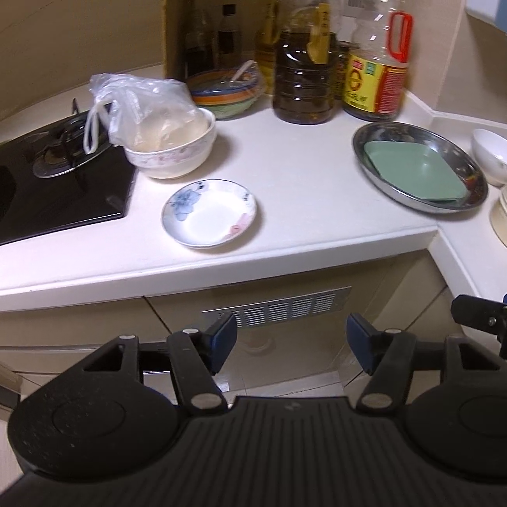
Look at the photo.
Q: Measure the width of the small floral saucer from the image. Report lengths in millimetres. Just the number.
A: 105
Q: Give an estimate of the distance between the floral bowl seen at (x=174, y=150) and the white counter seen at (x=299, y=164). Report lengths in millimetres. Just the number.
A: 172
